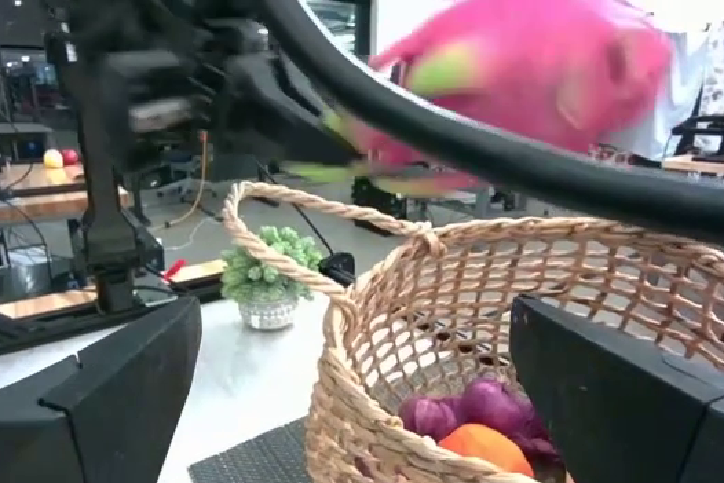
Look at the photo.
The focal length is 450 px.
vertical error from the gripper axis to the basket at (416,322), wrist view (cm; use signs: + is up) = -16.0
fingers to the basket forward along the gripper's axis (cm) = 27.5
the basket left or right of hand = right
